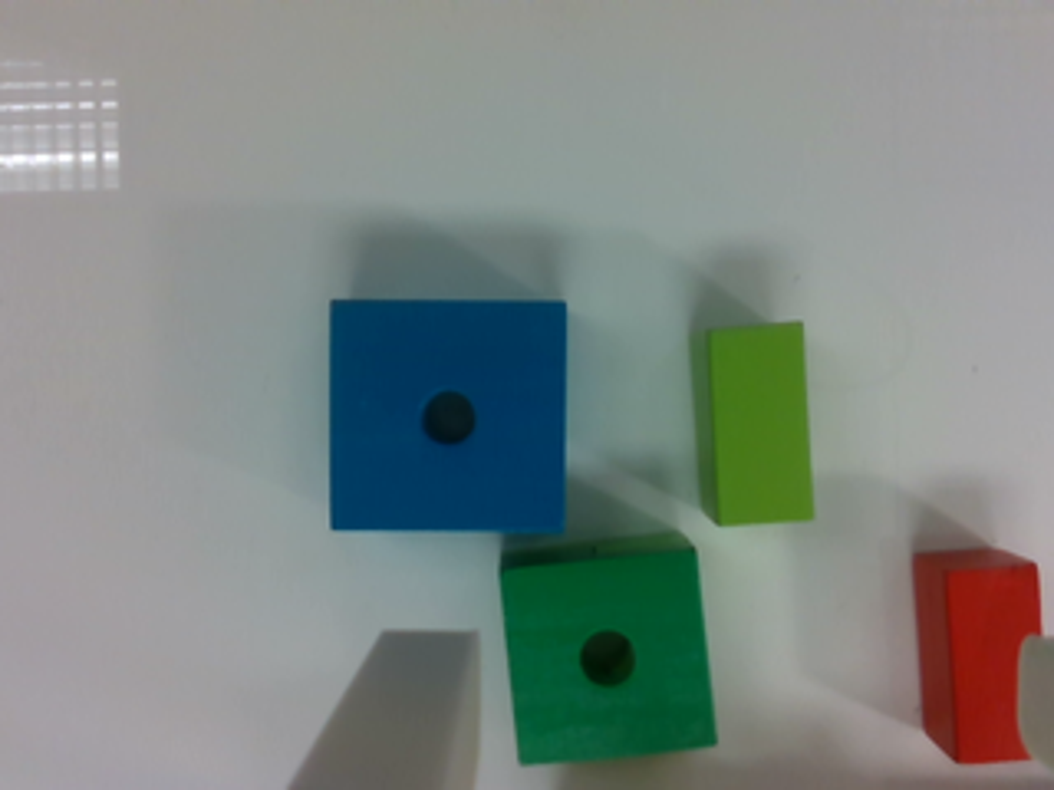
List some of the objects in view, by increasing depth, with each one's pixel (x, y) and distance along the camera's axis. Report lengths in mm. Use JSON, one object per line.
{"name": "green block with hole", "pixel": [755, 373], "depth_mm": 300}
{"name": "red block", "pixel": [976, 610], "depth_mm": 303}
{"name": "blue block", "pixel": [449, 416], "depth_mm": 319}
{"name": "green block with hole", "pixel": [607, 643], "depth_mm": 328}

